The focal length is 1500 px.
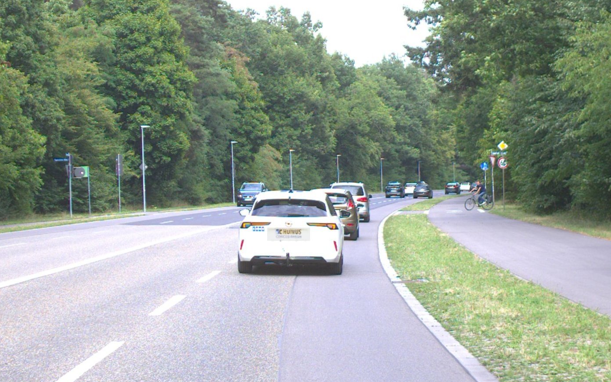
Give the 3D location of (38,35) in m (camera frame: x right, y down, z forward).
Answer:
(-13.45, -7.78, 75.61)

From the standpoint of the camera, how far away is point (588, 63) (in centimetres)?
4562

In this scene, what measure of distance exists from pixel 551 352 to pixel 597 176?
33553 mm

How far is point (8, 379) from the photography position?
11457mm

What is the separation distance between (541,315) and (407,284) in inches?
263

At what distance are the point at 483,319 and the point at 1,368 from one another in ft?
21.3

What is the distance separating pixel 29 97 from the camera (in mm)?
69156

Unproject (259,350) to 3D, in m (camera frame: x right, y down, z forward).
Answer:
(-0.42, 1.45, 13.78)

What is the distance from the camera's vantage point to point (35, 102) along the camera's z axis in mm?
73104

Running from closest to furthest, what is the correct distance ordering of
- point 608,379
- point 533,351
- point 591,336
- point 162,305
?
point 608,379 < point 533,351 < point 591,336 < point 162,305

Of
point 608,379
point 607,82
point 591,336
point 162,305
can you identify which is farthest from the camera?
point 607,82

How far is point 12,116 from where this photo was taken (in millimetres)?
62351

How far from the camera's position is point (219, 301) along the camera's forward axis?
63.7 ft

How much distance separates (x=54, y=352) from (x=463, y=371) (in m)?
3.70

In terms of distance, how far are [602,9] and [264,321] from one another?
108 ft

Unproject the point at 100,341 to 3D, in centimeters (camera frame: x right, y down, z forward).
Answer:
(-197, 144, 1440)

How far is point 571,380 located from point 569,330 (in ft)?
11.8

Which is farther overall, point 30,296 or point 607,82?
point 607,82

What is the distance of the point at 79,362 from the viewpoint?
12.6m

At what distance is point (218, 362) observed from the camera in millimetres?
12673

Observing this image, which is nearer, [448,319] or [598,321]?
[598,321]

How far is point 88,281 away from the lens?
23.2 m

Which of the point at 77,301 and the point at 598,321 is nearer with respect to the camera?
the point at 598,321
